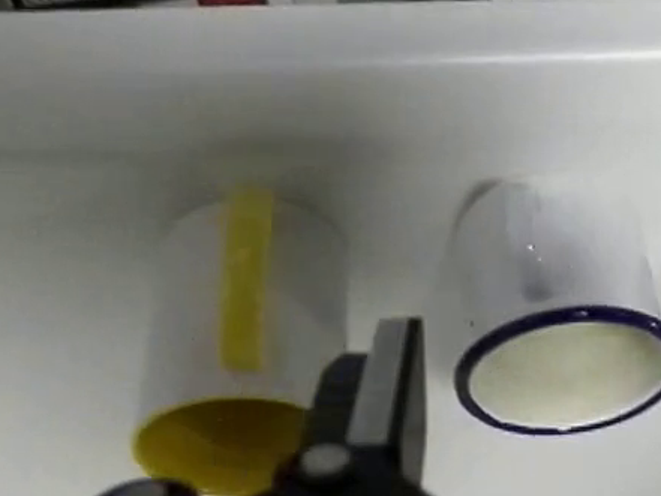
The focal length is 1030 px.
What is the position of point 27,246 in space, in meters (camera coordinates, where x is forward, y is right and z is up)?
(0.464, -0.126, 0.001)

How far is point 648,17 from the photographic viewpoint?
1.278 ft

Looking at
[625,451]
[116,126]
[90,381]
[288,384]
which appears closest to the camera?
[288,384]

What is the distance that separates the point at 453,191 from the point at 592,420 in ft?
0.377

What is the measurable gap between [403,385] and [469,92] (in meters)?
0.273

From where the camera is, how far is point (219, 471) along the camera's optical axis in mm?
422

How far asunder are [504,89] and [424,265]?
4.37 inches

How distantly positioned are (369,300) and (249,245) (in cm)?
9.9

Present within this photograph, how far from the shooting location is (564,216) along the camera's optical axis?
1.369 ft

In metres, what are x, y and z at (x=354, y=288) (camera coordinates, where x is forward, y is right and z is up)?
(0.487, 0.012, -0.019)

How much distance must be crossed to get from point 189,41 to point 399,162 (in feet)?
0.312

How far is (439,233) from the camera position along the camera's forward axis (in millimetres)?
456

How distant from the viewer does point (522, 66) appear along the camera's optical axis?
1.258ft

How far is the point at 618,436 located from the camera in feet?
1.951

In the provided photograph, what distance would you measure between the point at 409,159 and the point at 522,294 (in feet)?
0.254

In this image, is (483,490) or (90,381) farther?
(483,490)

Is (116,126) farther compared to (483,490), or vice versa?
(483,490)

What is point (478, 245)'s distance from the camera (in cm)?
42.0

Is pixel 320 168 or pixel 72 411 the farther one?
pixel 72 411

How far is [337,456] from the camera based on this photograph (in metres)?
0.117

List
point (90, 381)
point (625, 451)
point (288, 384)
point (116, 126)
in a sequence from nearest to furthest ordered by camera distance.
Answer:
point (288, 384), point (116, 126), point (90, 381), point (625, 451)

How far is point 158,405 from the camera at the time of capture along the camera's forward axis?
1.272 feet

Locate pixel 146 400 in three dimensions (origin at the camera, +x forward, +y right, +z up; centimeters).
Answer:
(39.5, -6.6, -5.6)
